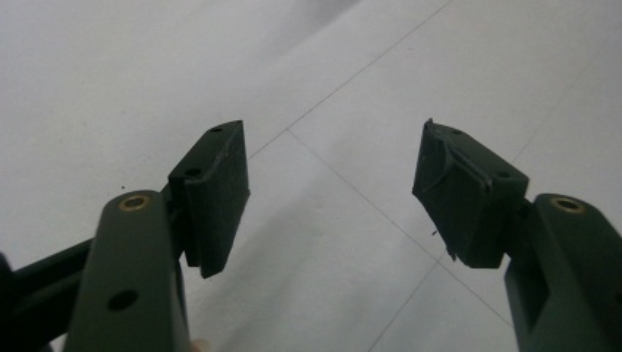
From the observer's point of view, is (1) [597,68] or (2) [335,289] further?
(1) [597,68]

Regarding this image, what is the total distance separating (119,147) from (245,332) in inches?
4.08

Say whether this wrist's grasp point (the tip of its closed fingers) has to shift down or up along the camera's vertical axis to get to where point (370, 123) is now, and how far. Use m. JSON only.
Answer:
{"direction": "up", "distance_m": 0.023}

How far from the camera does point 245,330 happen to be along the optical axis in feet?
0.392

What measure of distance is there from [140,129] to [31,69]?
0.074 metres

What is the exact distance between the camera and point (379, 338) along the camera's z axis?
4.78 inches

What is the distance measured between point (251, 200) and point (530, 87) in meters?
0.169

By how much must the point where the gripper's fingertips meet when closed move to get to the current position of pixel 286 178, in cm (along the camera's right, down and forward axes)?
(-1.6, 0.6, 4.2)

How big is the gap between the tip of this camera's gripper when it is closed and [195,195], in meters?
0.046

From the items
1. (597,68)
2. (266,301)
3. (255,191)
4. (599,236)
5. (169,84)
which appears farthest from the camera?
(597,68)

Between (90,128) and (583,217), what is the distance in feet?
0.627

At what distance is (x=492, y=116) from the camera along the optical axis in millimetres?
171

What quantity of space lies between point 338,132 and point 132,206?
10.8 cm

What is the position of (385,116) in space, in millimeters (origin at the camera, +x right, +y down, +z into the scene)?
(39, -32, 169)

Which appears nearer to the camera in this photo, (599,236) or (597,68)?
(599,236)

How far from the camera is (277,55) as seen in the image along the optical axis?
0.607 ft

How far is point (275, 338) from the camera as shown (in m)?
0.119

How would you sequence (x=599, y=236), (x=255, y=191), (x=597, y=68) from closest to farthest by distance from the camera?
(x=599, y=236) → (x=255, y=191) → (x=597, y=68)

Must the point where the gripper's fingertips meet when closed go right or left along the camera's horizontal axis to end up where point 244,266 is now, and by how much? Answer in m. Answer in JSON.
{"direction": "left", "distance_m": 0.032}

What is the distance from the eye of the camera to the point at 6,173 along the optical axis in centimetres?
14.1

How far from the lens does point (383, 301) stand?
12.8 cm

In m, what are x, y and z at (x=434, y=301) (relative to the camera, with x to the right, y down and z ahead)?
(0.050, 0.051, 0.129)

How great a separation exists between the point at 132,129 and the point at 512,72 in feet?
0.694

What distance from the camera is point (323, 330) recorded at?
12.1 cm

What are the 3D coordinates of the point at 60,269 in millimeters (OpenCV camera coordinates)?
(-53, 20, 67)

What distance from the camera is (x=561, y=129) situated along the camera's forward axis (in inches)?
6.75

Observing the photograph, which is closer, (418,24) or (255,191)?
(255,191)
